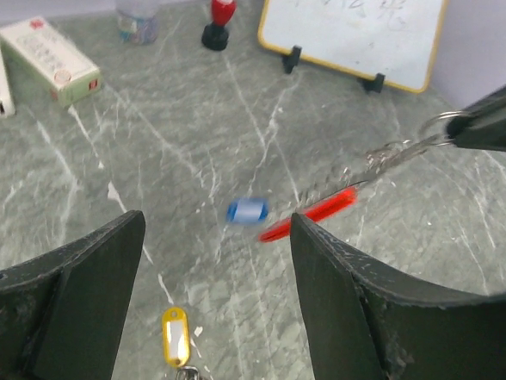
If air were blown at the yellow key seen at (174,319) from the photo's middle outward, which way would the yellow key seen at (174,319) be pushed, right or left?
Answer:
left
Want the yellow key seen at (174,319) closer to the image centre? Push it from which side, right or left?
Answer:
left
